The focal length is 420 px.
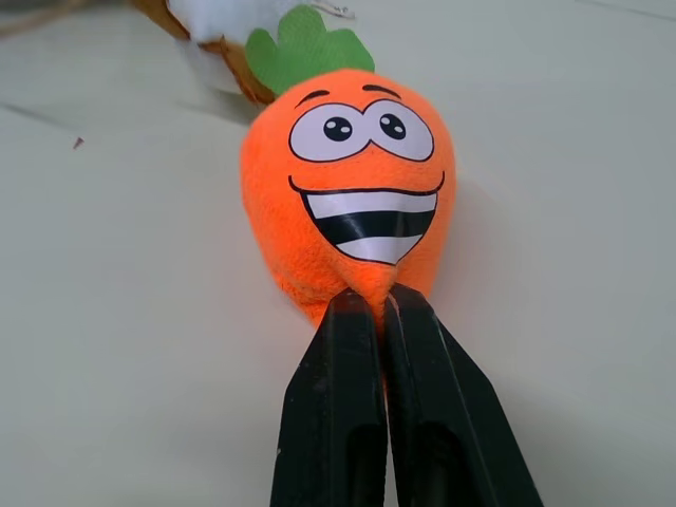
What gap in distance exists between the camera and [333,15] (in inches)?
9.54

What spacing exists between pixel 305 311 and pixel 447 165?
58 millimetres

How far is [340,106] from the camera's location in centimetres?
11.2

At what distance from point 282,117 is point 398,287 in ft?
0.188

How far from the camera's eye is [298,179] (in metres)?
0.105

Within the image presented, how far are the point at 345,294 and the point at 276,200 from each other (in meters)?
0.031

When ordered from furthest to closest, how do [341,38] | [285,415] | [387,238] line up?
[341,38]
[387,238]
[285,415]

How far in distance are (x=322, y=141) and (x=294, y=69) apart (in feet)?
0.210

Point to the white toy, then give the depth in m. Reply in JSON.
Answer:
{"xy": [239, 21], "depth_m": 0.157}

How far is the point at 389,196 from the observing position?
10.2 cm

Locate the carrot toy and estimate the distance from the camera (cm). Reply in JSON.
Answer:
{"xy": [348, 201], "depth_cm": 10.0}

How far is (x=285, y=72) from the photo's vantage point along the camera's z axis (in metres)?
0.156

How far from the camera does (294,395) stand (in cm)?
6.6

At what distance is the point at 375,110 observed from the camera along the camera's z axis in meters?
0.112

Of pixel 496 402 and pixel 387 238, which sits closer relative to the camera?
pixel 496 402

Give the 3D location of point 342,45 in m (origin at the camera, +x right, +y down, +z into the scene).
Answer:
(0.004, -0.076, 0.152)

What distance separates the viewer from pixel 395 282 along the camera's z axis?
101 millimetres

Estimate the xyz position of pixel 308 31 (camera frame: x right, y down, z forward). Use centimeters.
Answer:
(-0.9, -8.4, 15.6)

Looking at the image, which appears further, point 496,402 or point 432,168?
point 432,168
